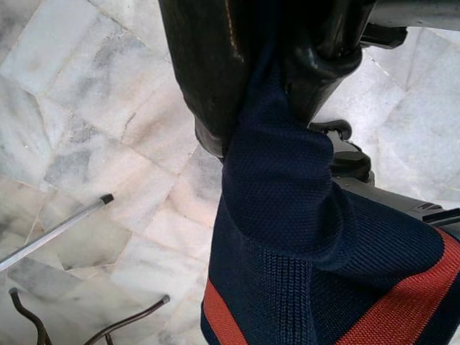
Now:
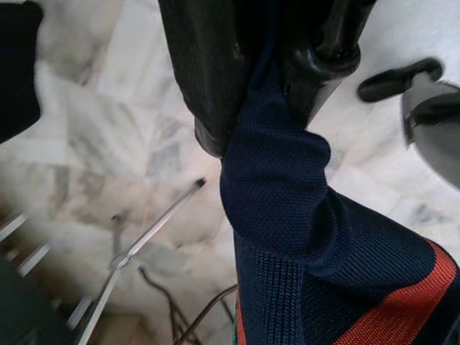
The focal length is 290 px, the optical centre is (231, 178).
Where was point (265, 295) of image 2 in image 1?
on the gripper
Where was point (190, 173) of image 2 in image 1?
[98, 186]
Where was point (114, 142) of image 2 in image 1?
[9, 134]
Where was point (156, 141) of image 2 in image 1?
[63, 144]
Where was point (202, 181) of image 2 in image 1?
[109, 197]
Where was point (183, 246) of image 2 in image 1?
[74, 268]
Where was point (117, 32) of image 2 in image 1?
[40, 13]
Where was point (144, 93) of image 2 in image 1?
[60, 87]
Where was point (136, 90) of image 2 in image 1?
[50, 82]
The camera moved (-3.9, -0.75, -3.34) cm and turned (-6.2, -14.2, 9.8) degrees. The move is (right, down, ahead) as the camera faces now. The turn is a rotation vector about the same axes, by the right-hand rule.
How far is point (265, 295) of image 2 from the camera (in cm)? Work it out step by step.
In image 1: it moves with the camera, so can't triangulate
Depth: about 7.2 cm
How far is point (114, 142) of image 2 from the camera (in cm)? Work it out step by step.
In image 1: (9, 134)
Lens distortion: small
With the camera's turn undone = (9, 134) rotated by (6.2, 14.2, -9.8) degrees = (98, 138)
Parallax in x = 98 - 114 = -16 px
Pixels from centre = 98 - 231 = -133 px
Depth = (focal length * move right - pixels from centre * move ahead) / parallax = (290 * (-3.9) - (-133) * (-3.34)) / (-16) = (-1131 - 444.22) / (-16) = -1575.22 / (-16) = 98.5 cm
